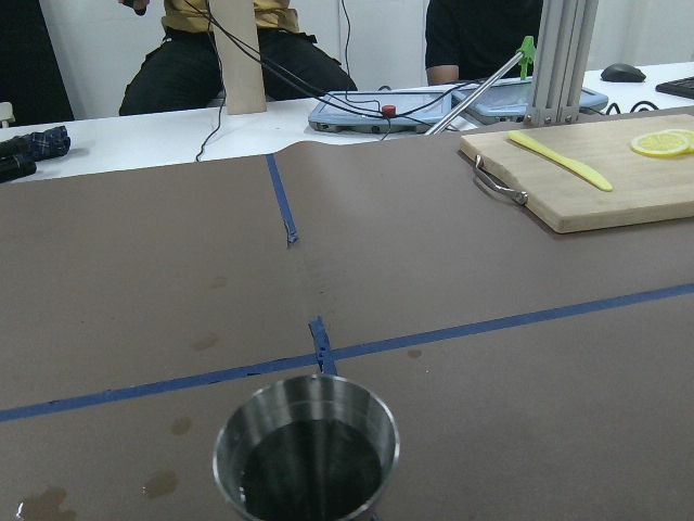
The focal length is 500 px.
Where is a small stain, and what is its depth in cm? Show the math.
Location: (163, 482)
Endpoints: (142, 489), (176, 479)
Size in the image = sqrt((176 - 142)**2 + (489 - 479)**2) = 35 px
True size ~ 1.7 cm
Depth = focal length * true size / size in the image = 500 * 1.7 / 35 = 24.3 cm
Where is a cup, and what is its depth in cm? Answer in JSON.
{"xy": [307, 450], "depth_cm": 15.2}
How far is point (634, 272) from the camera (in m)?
0.40
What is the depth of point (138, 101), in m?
1.30
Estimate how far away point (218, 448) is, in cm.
13.2
